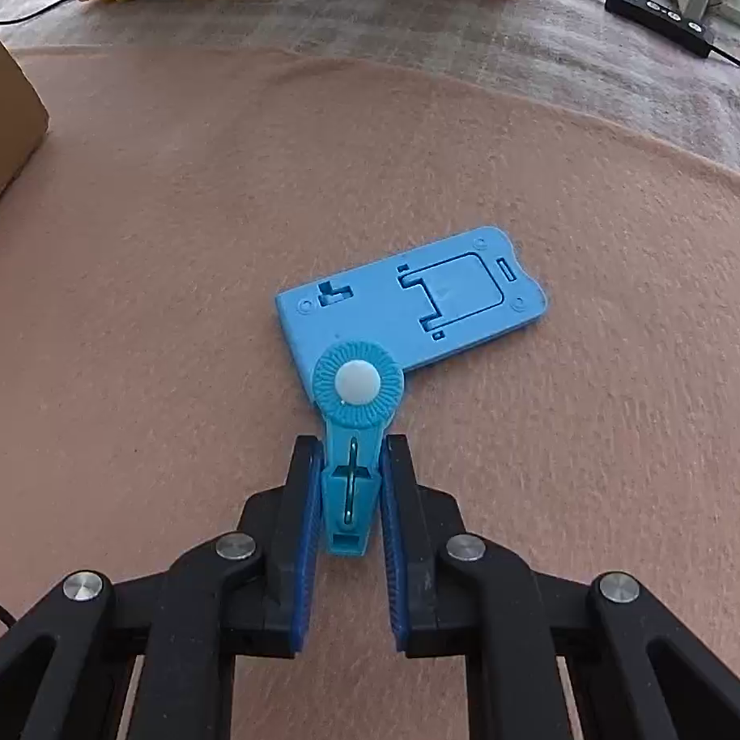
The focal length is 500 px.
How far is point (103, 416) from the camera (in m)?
0.147
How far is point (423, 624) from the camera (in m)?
0.062
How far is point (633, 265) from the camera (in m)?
0.153
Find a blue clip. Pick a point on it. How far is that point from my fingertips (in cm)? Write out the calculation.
Where the fingertips would meet: at (354, 459), depth ≈ 12.9 cm
Blue clip: at (358, 382), depth ≈ 11.7 cm
Forward = object depth - fingertip depth = 11.7 - 12.9 = -1.2 cm
Right of the fingertips ≈ 0.1 cm
Down from the fingertips ≈ -2.2 cm
Distance = √(forward² + right² + down²) = √((-1.2)² + 0.1² + (-2.2)²) = 2.5 cm
